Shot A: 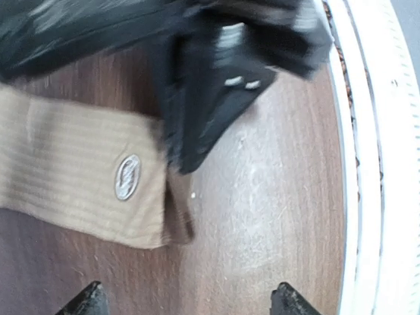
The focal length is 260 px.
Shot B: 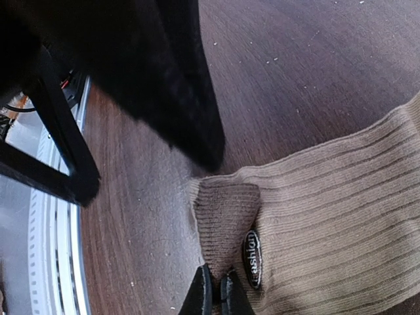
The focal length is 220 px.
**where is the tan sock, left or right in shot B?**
right

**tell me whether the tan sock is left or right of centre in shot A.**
left

